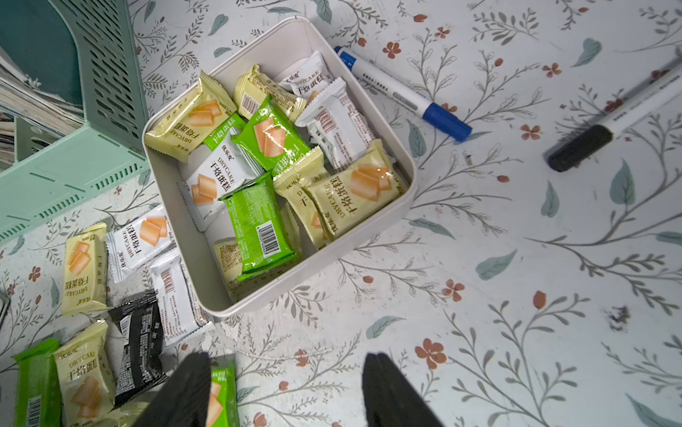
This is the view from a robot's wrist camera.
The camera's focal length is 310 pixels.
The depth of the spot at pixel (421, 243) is 26.9 centimetres.
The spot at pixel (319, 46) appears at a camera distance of 27.8 centimetres.
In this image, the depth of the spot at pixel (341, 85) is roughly 27.0 centimetres.
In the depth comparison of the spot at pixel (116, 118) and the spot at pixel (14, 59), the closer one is the spot at pixel (14, 59).
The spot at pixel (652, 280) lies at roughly 24.7 centimetres from the camera.
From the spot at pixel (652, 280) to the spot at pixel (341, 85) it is 24.9 centimetres.
